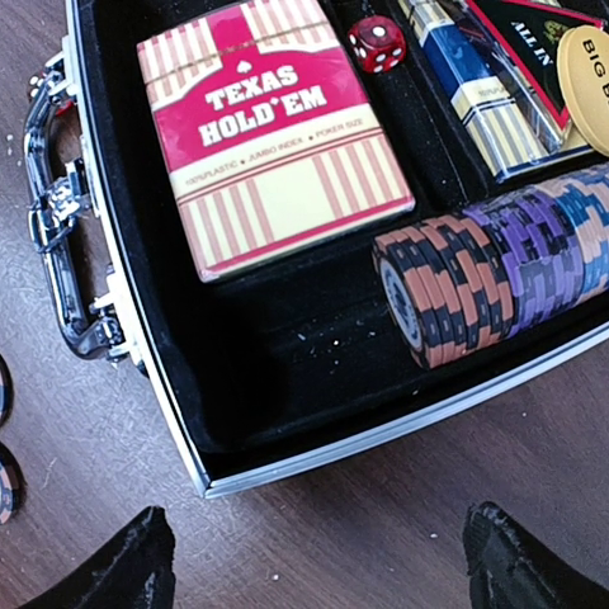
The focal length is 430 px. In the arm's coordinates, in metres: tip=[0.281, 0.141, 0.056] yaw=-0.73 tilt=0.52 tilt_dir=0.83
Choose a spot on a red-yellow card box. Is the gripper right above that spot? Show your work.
Red-yellow card box: at (269, 133)
Where the gripper would land: (319, 475)
Offset right in the image ≈ -0.013 m
Offset up in the image ≈ 0.106 m
Image right, in the arm's axes = (cos(yaw), sin(yaw)) = (cos(-0.73), sin(-0.73)) = (0.745, -0.667)
Image up, in the arm's axes = (-sin(yaw), cos(yaw)) = (0.667, 0.745)
Move = offset right × image right + offset up × image up = -0.013 × (0.745, -0.667) + 0.106 × (0.667, 0.745) = (0.061, 0.088) m
New position = tip + move = (0.281, 0.141) + (0.061, 0.088) = (0.342, 0.229) m
Distance to move = √(0.061² + 0.088²) = 0.107 m
Lined up (within 0.02 m)? 0.107 ≥ 0.02, so no
